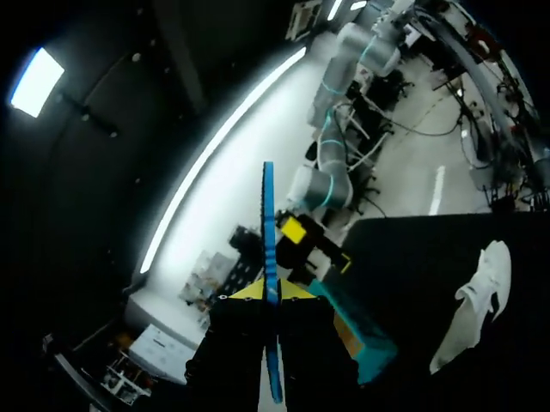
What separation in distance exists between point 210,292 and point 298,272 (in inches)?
65.07

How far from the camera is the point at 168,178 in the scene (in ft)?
8.627

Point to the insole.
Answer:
[268, 223]

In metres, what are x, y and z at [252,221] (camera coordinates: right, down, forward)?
(-0.409, 0.167, 3.064)

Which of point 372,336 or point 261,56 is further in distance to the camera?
point 261,56

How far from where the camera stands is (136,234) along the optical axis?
2.579m

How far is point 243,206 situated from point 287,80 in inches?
118.98

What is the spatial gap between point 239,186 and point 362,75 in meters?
4.424

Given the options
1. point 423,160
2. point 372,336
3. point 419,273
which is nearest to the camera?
point 372,336

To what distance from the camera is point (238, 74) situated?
2.804m

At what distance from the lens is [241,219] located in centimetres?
305.2

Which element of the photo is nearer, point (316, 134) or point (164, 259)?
point (164, 259)

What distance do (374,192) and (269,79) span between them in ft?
9.158

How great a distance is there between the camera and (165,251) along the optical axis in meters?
2.921

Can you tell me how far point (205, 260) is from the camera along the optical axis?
2950 mm

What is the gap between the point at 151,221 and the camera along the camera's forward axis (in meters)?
2.673

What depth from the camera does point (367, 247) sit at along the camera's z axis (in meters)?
0.693

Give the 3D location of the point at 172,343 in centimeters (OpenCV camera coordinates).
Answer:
(-171.3, 218.8, 202.0)
